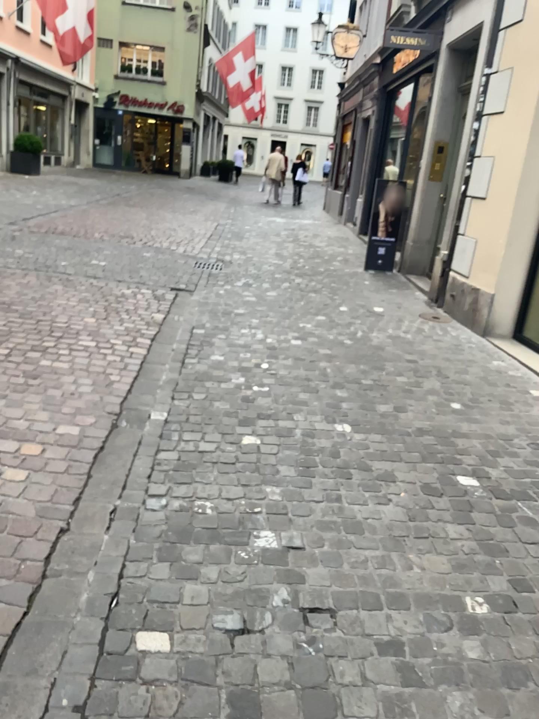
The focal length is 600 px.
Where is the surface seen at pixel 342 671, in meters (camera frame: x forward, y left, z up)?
(1.70, -0.21, -0.90)

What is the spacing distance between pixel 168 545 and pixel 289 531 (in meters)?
0.47

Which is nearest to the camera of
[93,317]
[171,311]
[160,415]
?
[160,415]

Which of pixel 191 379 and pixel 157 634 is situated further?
pixel 191 379

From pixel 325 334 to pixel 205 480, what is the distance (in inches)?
96.5

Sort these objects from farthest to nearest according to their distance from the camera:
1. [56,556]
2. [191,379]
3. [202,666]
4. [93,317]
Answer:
1. [93,317]
2. [191,379]
3. [56,556]
4. [202,666]

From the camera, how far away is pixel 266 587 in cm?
202

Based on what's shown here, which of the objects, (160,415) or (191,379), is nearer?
(160,415)

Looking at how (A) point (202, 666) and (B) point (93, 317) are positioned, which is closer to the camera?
(A) point (202, 666)

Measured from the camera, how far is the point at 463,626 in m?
1.93

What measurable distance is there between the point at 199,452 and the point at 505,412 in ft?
6.66

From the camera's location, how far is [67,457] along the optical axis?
2.71m

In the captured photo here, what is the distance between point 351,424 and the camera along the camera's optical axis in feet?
11.1

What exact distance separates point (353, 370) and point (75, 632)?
9.30 ft

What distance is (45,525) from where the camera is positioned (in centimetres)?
222

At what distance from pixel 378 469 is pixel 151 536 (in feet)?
3.91

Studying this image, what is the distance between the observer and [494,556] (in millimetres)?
2311

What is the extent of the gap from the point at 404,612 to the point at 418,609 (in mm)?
54

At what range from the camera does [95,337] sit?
13.9 feet

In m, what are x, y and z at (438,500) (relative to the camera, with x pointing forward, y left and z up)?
(2.67, -0.75, -0.66)

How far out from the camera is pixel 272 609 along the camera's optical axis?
191cm

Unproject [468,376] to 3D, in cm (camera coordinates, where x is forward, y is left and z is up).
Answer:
(449, -149, -18)

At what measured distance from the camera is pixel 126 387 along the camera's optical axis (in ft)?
11.6
